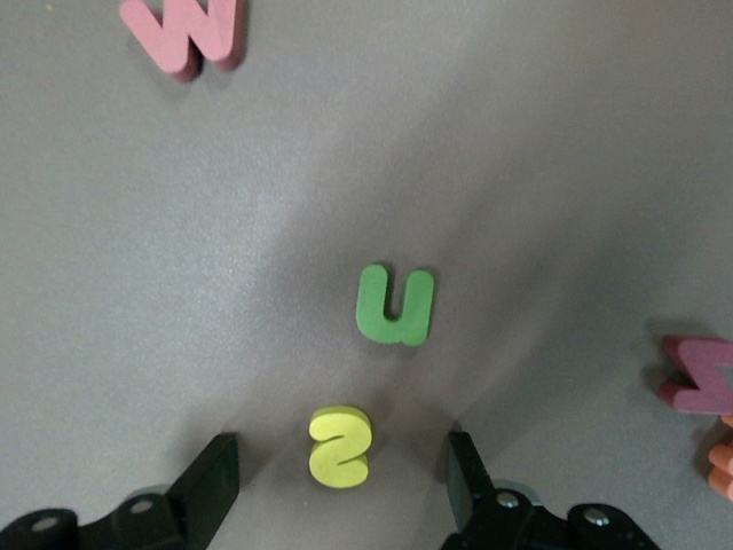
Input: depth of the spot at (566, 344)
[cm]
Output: 14.8
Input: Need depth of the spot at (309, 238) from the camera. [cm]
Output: 14.4
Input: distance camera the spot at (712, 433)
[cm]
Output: 15.1
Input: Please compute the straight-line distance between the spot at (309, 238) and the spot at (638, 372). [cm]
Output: 11.9
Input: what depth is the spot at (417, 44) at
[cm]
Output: 14.0
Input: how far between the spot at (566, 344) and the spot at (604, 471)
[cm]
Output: 4.6
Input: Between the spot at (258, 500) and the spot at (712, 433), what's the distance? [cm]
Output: 15.7
